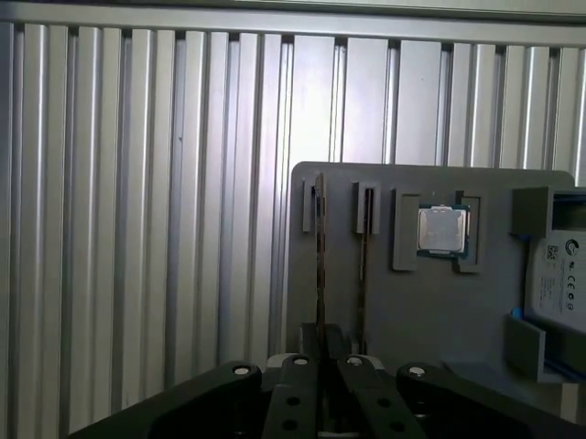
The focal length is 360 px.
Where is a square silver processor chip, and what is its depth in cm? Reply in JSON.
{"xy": [442, 235], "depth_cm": 25.1}
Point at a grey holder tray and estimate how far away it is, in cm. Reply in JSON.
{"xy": [436, 311], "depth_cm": 26.3}
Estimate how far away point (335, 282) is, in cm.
26.2
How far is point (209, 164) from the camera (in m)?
0.265
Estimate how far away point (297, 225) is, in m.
0.261
